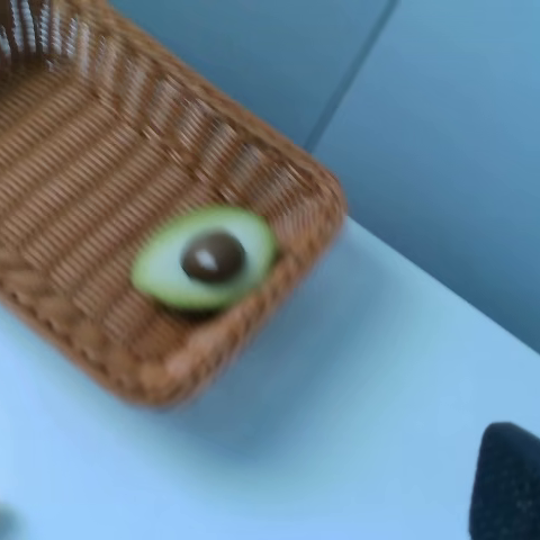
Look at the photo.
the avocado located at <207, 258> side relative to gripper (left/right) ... Right.
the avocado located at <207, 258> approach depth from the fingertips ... 28 centimeters.
